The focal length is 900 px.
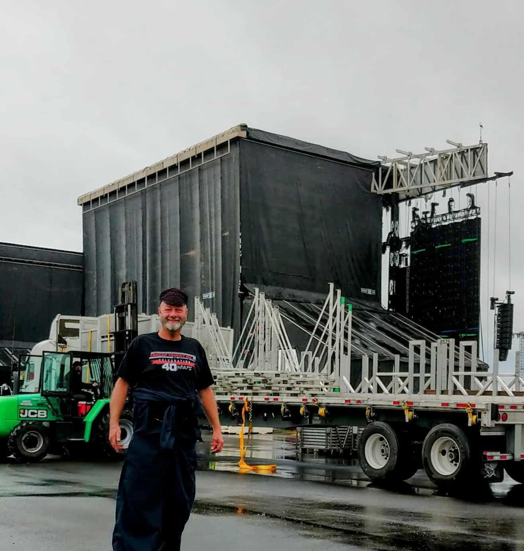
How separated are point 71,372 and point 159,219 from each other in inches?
809

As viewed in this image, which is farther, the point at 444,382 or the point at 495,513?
the point at 444,382

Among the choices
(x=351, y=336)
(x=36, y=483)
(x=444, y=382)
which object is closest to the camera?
(x=36, y=483)

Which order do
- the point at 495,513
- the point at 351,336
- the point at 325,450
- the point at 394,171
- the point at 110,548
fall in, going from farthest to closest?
the point at 394,171 > the point at 351,336 > the point at 325,450 > the point at 495,513 > the point at 110,548

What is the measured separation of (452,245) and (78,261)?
18.9 meters

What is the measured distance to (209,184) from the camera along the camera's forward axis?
35406 mm

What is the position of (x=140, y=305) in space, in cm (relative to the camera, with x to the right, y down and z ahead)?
(-536, 134, 3962)

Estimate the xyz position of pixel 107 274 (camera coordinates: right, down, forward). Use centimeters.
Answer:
(-724, -5, 4206)

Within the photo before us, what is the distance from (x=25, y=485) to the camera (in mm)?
12234

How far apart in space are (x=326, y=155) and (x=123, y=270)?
10.9 meters

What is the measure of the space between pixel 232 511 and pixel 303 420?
24.2ft

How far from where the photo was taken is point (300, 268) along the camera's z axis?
3506 cm

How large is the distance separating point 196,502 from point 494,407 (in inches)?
199

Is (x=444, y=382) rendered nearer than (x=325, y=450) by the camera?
Yes

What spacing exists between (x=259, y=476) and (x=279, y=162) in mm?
21872

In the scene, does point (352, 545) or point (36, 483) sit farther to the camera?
point (36, 483)

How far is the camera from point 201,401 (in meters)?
5.94

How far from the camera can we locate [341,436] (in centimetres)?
2144

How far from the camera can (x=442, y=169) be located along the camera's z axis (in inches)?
1398

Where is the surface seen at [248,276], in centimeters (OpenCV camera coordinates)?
(-50, 2, 3344)

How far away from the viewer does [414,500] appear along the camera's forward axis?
38.4 ft

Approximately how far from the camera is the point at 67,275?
43781 millimetres

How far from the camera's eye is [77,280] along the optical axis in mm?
43938
